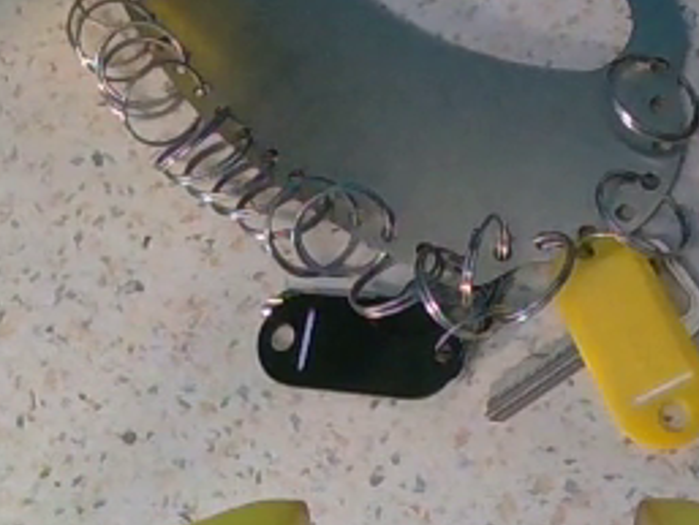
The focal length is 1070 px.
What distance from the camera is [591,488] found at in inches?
8.71

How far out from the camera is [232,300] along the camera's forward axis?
26.2cm

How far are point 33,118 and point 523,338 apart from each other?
151 mm

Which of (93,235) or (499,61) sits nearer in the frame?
(499,61)

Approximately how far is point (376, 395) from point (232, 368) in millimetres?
38

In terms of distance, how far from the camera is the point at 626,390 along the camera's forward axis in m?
0.22

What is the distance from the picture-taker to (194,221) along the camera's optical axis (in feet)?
0.89

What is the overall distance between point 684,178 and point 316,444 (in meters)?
0.10

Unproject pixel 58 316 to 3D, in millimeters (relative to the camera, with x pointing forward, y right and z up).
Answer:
(278, -72, -13)

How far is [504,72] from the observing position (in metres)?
0.25

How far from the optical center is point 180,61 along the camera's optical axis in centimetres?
28.5

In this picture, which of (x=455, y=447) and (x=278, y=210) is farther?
(x=278, y=210)

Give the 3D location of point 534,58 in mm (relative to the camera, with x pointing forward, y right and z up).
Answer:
(251, 45, 49)

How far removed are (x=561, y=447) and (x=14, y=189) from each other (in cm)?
16.1

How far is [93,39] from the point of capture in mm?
299

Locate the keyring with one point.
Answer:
[371,110]

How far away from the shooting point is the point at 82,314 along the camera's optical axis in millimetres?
276
